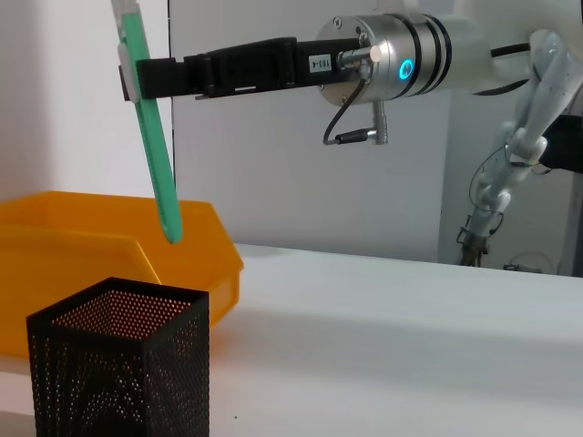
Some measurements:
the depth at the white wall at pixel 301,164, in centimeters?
81.6 cm
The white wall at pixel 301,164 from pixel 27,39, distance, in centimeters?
39.5 cm
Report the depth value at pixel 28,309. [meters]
0.456 m
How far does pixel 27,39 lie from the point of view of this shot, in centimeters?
54.7 cm
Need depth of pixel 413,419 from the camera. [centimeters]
39.9 cm
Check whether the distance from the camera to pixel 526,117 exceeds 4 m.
no
